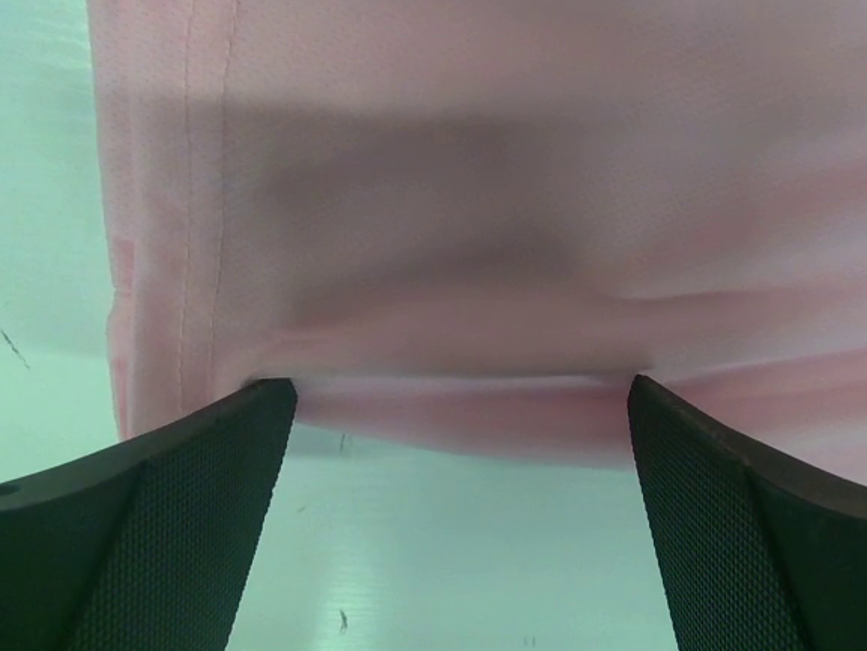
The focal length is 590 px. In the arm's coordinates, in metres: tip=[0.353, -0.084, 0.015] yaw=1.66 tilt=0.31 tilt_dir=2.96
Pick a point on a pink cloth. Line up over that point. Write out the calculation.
Pink cloth: at (456, 190)
Spot straight below the gripper: (456, 381)
Error right in the picture ≈ 0.001 m
Error up in the picture ≈ 0.051 m
Picture right, in the arm's axes = (cos(yaw), sin(yaw)) = (cos(1.66), sin(1.66)) = (-0.089, 0.996)
Picture up, in the arm's axes = (-sin(yaw), cos(yaw)) = (-0.996, -0.089)
Move = error right × picture right + error up × picture up = 0.001 × (-0.089, 0.996) + 0.051 × (-0.996, -0.089) = (-0.051, -0.004) m
Target = tip + move = (0.353, -0.084) + (-0.051, -0.004) = (0.302, -0.088) m
Length of the move = √((-0.051)² + (-0.004)²) = 0.051 m
Lined up before the move (within 0.02 m)? 0.051 ≥ 0.02, so no
